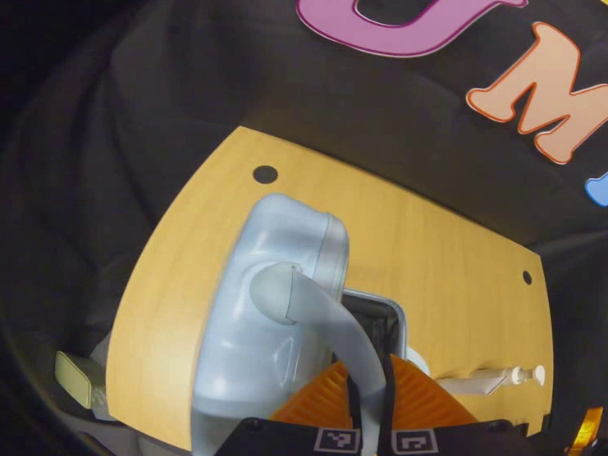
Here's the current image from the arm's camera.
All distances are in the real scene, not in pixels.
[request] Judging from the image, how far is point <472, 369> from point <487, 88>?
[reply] About 64 centimetres.
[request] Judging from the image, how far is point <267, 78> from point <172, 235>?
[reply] About 37 centimetres.
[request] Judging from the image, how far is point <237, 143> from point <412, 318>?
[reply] About 56 centimetres.
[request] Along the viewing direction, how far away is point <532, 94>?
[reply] About 27 centimetres.
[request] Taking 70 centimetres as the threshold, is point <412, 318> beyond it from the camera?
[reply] No.
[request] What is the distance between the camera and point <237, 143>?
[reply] About 57 centimetres.
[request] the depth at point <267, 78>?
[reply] About 44 centimetres.
